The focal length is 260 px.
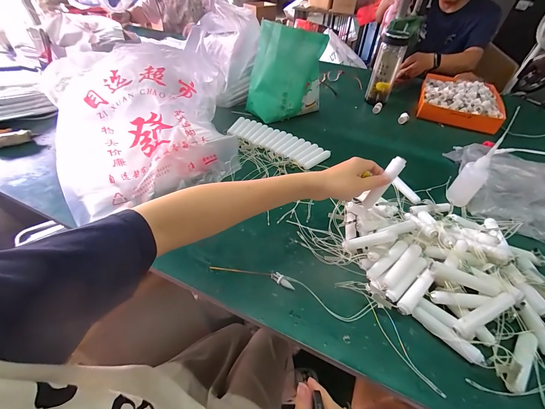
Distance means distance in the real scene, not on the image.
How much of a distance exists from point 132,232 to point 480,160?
601mm

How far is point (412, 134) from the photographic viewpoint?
75.2 centimetres

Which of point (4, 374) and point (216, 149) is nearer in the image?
point (4, 374)

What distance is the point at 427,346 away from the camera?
34.9 cm

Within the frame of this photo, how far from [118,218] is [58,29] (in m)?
0.977

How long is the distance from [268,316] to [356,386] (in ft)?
2.862

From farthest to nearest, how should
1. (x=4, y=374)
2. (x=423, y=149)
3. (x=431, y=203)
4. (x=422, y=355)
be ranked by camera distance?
1. (x=423, y=149)
2. (x=431, y=203)
3. (x=422, y=355)
4. (x=4, y=374)

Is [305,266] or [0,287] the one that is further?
[305,266]

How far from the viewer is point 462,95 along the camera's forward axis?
0.809 metres

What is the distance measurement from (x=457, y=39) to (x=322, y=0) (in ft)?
5.425

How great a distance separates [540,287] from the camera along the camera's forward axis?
370 millimetres

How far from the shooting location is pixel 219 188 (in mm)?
319

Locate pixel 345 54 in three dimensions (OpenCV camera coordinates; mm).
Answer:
(586, -1211, 2060)

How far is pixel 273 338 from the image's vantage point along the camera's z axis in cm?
66.4

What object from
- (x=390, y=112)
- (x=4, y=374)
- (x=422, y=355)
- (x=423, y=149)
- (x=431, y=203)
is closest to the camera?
(x=4, y=374)

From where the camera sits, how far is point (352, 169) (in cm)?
37.0

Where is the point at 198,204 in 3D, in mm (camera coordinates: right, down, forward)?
(-87, 0, 301)

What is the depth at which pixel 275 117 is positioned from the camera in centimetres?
76.6

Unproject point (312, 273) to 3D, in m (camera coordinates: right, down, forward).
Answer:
(0.067, 0.115, 0.426)

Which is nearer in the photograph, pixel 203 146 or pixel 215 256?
pixel 215 256

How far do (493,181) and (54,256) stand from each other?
75.8 cm

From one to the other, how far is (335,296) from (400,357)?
11.0 cm

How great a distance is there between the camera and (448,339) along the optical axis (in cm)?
34.1
